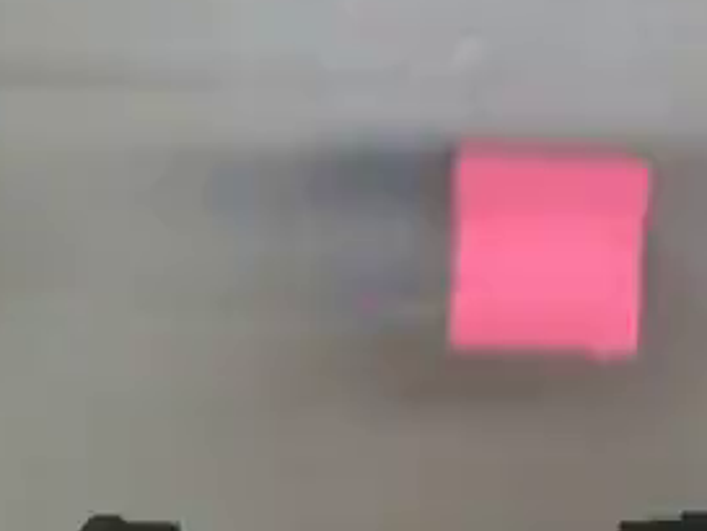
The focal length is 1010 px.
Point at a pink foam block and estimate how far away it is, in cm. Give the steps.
Pixel: (550, 224)
Edges: (455, 246), (641, 256)
Apparent size = sqrt((641 - 455)**2 + (256 - 246)**2) = 186 px
Real size ~ 5.8 cm
Depth = focal length * real size / apparent size = 1010 * 5.8 / 186 = 31.5 cm
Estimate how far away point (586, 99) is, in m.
0.425
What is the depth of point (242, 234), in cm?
43.5
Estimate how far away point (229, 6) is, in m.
0.420
